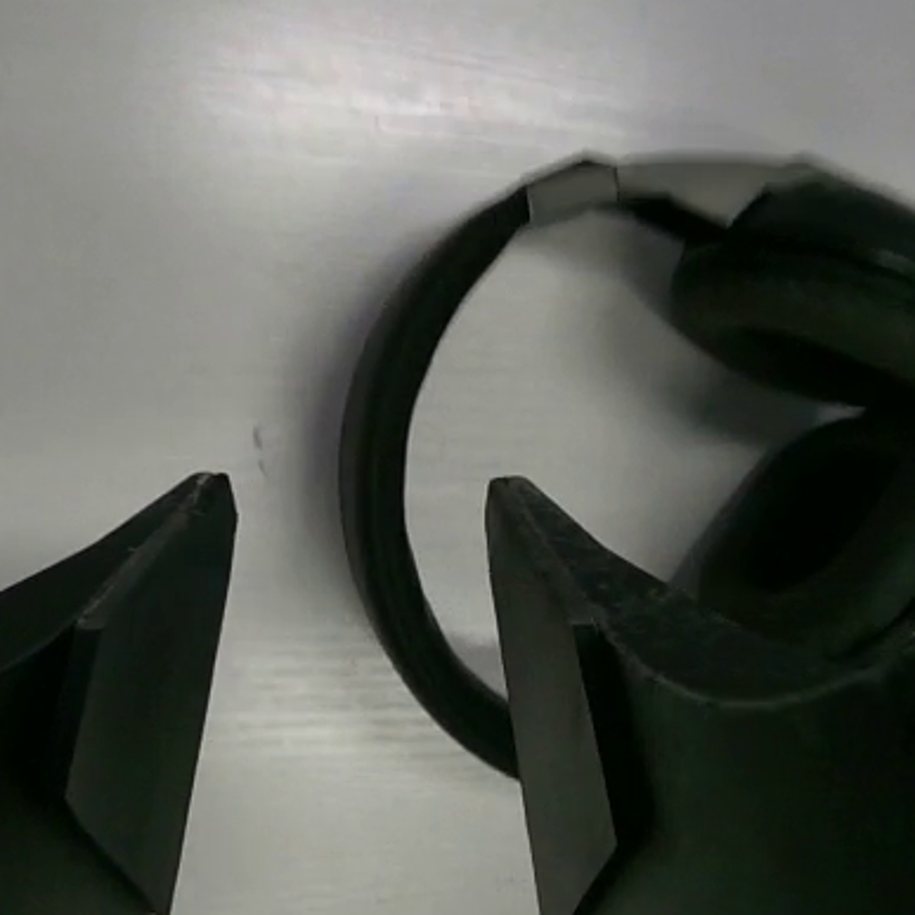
To get the padded earcup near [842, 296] to the black headphones, which way does it have to go in the frame: down or up?
Down
Judging by the photo, is the black headphones left of the gripper fingertips or right of them?
Right
How should the gripper move laterally to back off from the padded earcup: to the right or to the left?
Left
Would moving the gripper ahead by 0.047 meters leave its fingertips short of the black headphones? True or false?
False
